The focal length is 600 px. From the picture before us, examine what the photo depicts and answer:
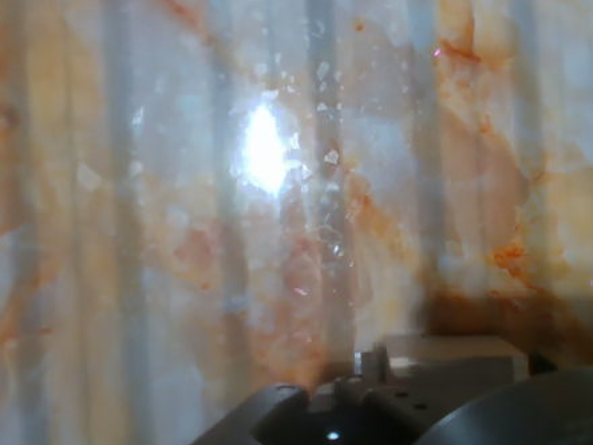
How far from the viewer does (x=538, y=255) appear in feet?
0.862

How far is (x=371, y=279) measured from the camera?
0.881ft

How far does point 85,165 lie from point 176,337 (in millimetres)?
86

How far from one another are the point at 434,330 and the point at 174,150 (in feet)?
0.462

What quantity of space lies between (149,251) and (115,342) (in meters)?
0.043

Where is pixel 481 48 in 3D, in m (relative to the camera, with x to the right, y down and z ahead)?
(0.082, -0.078, 0.265)

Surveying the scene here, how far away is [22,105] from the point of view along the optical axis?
0.280 meters

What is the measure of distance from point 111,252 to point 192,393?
0.235 ft

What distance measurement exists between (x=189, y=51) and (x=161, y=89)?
0.021 metres

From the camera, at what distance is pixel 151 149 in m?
0.276

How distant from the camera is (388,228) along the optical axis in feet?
0.879

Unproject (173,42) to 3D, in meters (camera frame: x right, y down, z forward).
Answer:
(-0.054, -0.080, 0.275)

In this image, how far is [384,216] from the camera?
0.268 m

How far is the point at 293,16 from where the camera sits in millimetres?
271

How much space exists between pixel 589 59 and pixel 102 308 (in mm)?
243

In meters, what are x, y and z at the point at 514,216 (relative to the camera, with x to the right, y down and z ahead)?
(0.098, -0.003, 0.264)

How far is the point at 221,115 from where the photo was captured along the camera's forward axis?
0.274 meters

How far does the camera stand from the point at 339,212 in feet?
0.885
